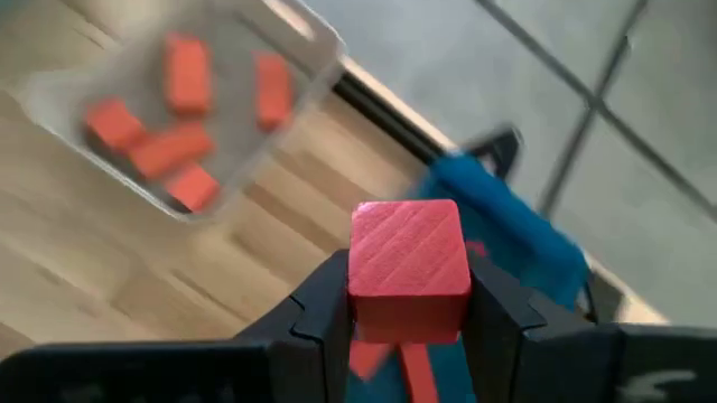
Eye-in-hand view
Q: Set the gripper width for the small deep red cube at 409,278: how wide is it?
A: Around 1.1 inches.
Q: Let me know the depth of the small deep red cube at 409,278.
A: Around 3.4 inches.
